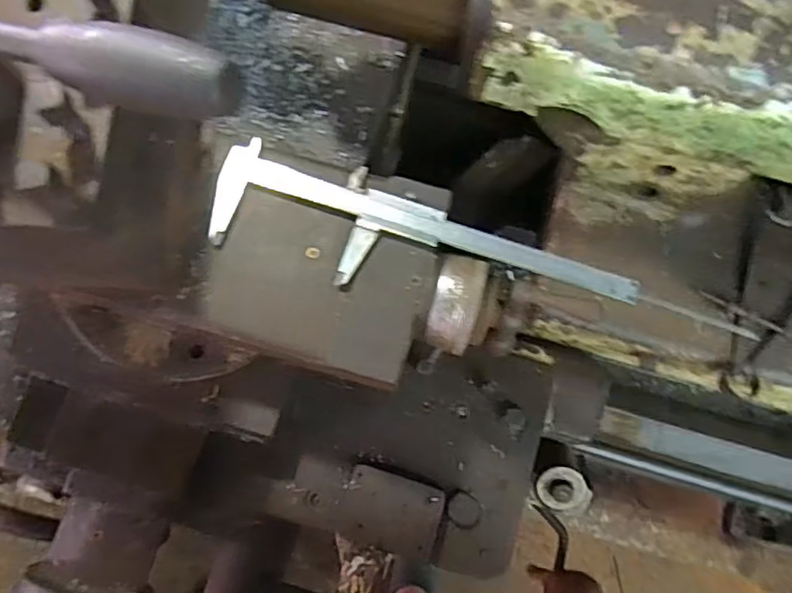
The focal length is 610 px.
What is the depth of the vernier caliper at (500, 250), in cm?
40.5
